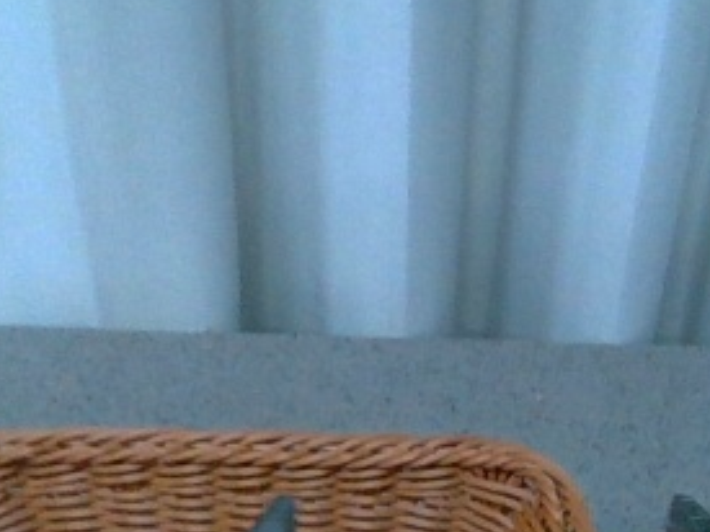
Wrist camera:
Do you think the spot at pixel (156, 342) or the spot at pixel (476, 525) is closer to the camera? the spot at pixel (476, 525)
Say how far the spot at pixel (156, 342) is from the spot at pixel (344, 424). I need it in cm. 12.4 centimeters
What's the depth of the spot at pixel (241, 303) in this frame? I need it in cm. 57.8 centimeters
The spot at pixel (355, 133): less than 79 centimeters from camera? yes
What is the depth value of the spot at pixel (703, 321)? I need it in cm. 58.3 centimeters
